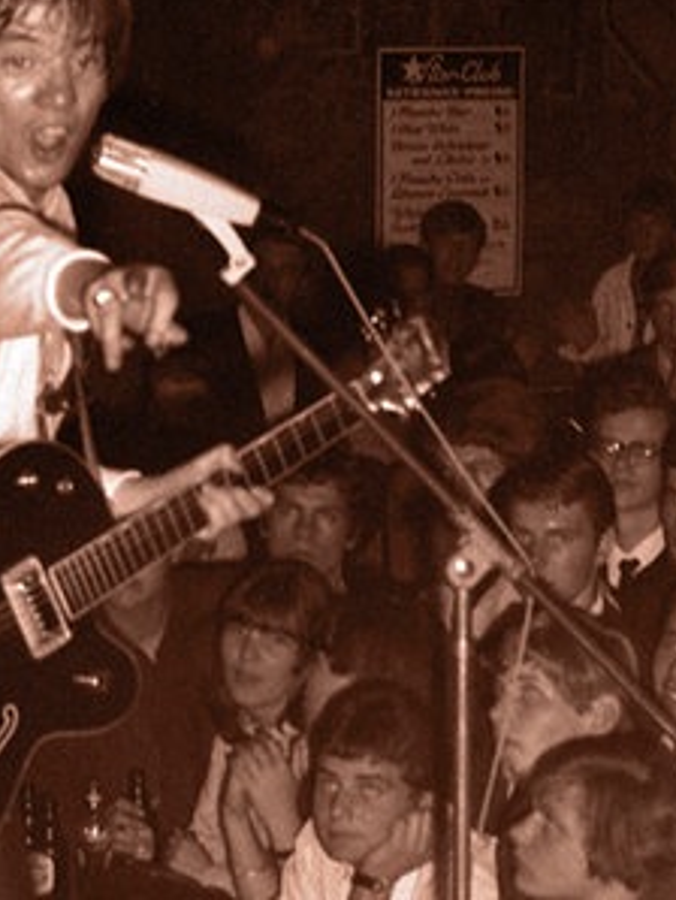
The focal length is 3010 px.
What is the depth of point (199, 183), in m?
3.115
